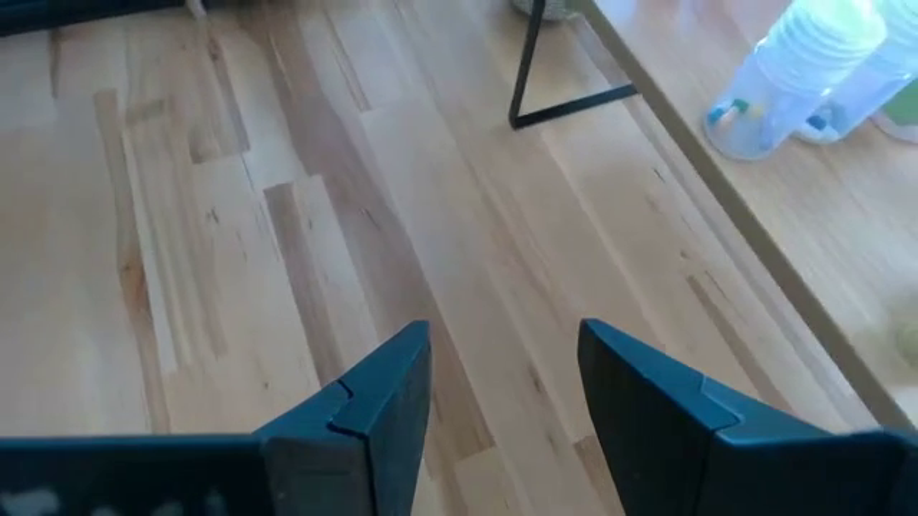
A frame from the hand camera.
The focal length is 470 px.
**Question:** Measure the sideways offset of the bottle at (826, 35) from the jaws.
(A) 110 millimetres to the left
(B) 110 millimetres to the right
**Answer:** (B) 110 millimetres to the right

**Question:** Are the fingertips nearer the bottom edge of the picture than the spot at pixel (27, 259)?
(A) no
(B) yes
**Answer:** (B) yes

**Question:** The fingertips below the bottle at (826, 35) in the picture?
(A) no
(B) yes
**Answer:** (B) yes

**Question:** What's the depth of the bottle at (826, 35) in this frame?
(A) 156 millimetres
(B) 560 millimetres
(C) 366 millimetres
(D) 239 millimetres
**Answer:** (A) 156 millimetres

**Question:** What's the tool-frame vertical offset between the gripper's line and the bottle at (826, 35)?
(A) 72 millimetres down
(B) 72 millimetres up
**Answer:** (B) 72 millimetres up

